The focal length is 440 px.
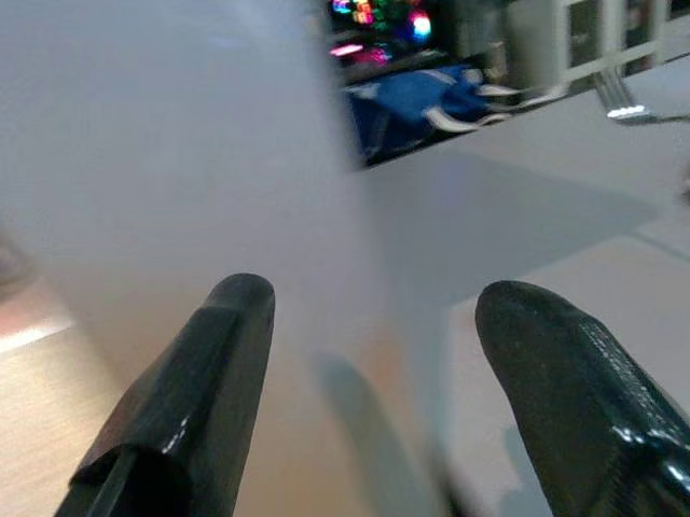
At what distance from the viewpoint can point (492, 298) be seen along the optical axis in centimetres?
9.9

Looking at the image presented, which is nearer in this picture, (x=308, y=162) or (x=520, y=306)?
(x=520, y=306)

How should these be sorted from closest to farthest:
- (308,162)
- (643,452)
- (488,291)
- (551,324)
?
(643,452) < (551,324) < (488,291) < (308,162)

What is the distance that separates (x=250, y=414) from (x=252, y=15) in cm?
11.8

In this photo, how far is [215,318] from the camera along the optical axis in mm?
76

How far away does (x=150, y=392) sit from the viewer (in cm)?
6.2

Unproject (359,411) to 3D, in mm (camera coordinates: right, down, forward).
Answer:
(5, 73, 209)

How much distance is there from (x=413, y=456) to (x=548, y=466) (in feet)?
0.596

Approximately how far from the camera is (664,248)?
0.370 meters

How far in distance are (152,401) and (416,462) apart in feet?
0.708

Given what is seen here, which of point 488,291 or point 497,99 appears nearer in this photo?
point 488,291

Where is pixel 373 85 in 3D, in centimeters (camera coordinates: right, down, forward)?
(4.7, -34.1, 86.9)

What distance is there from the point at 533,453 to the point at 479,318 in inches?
1.31

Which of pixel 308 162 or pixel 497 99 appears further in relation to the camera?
pixel 497 99

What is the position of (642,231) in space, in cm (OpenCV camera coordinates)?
(26.6, -2.4, 39.9)

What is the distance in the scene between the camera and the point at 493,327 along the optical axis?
9.9cm

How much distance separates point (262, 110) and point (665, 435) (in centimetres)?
13.5

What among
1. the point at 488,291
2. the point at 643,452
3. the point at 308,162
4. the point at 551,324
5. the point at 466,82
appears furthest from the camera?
the point at 466,82

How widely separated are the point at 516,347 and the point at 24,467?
0.930 ft

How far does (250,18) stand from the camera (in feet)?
0.447

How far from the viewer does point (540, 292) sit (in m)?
0.089

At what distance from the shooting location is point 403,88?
0.879 metres

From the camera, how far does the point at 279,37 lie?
0.461ft
